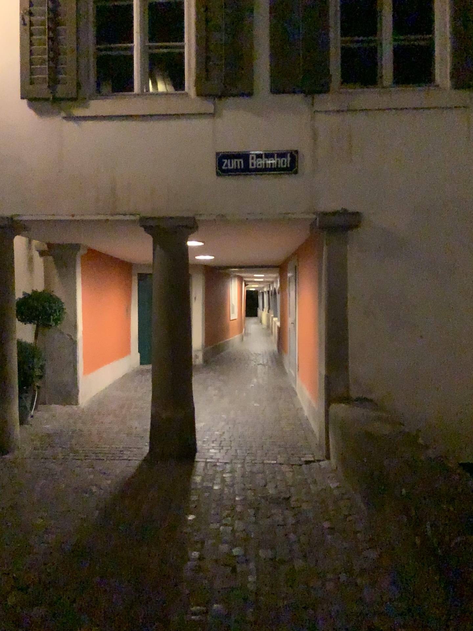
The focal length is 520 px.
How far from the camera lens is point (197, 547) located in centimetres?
314

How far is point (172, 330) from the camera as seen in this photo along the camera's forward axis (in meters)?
4.86

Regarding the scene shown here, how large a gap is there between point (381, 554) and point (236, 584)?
831mm

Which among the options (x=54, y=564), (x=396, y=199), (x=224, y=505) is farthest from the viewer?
(x=396, y=199)

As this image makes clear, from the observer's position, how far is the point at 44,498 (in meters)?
3.84

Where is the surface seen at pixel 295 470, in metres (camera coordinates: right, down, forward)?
(0.51, 1.39, 4.46)

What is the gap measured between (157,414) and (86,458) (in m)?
0.74

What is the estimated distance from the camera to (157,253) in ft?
16.1

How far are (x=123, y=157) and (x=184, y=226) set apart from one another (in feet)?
2.78

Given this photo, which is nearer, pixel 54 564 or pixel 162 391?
pixel 54 564

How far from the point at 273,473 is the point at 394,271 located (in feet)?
6.88

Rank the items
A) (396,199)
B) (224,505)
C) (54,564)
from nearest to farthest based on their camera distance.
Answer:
1. (54,564)
2. (224,505)
3. (396,199)

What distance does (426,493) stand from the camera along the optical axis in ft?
8.73

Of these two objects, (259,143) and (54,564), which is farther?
(259,143)

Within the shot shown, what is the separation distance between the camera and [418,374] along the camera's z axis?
15.5 ft

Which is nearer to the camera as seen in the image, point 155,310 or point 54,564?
point 54,564

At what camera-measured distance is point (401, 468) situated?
2.94 metres

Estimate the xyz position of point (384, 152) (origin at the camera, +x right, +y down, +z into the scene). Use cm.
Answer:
(137, -143, 478)

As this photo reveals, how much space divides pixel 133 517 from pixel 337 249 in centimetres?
283

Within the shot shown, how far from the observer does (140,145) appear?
15.9 feet

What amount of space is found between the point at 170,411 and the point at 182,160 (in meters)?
2.33

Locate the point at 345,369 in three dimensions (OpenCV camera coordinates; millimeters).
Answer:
(1008, 563, 4797)

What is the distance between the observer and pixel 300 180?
476 centimetres
